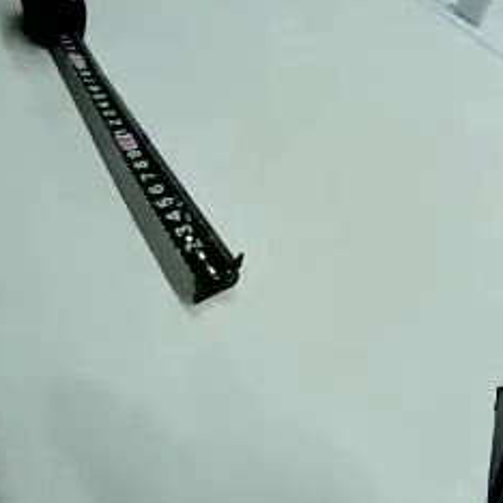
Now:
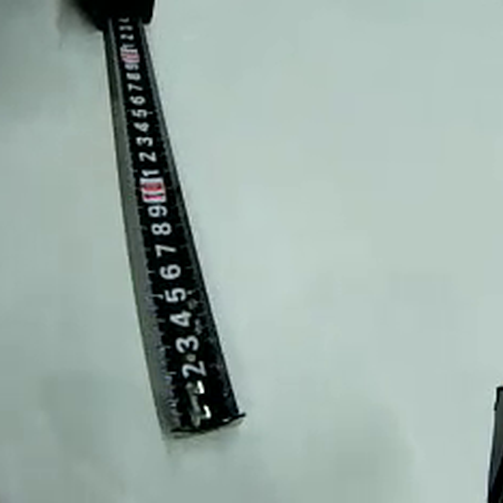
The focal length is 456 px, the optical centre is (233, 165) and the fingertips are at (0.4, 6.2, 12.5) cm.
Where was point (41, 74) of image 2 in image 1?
[3, 91]
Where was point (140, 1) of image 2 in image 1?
[75, 21]
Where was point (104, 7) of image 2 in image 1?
[45, 30]
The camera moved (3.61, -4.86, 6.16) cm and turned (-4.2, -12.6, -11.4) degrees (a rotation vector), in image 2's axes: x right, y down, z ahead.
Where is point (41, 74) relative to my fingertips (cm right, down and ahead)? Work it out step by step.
Match in image 1: (3, 91)
Lens distortion: too large to triangulate
Depth by eye ≈ 25.5 cm
Right of the camera ≈ -11.6 cm
Down from the camera ≈ -5.5 cm
From the fingertips = (right, down, depth) - fingertips = (-11.6, -5.5, 25.5) - (0.4, 6.2, 12.5) = (-12.0, -11.7, 13.0) cm
Between the fingers? no
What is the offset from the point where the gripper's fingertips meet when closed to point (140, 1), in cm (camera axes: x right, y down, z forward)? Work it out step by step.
Match in image 1: (75, 21)
Lens distortion: too large to triangulate
Depth by eye ≈ 27.7 cm
Right of the camera ≈ -6.0 cm
Down from the camera ≈ -10.6 cm
From the fingertips = (right, down, depth) - fingertips = (-6.0, -10.6, 27.7) - (0.4, 6.2, 12.5) = (-6.4, -16.8, 15.2) cm
Between the fingers? no
